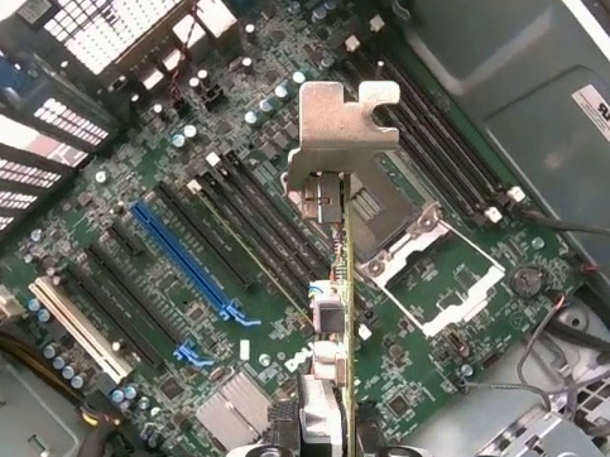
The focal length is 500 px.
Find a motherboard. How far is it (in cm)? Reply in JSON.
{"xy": [162, 277], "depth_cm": 33.7}
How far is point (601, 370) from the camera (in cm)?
35.9
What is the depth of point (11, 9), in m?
0.181
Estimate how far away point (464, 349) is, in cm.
33.3
